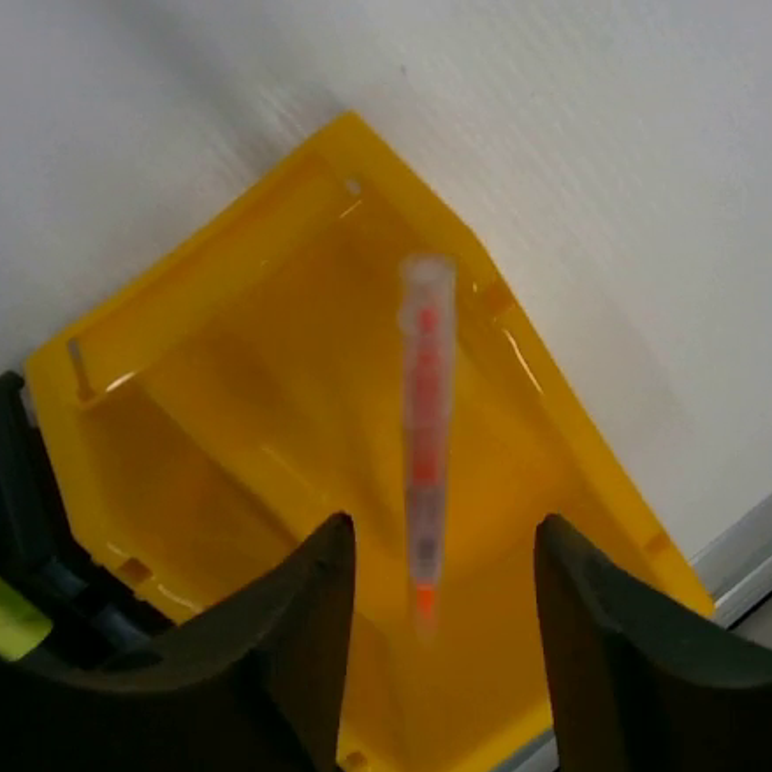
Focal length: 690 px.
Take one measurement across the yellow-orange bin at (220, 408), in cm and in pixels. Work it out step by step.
Physical span ≈ 18.1 cm
Edges: (176, 251), (530, 737)
Apparent span = √((530 - 176)² + (737 - 251)²) = 601 px
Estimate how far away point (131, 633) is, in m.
0.178
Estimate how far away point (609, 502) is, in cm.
19.6
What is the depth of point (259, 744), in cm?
7.3
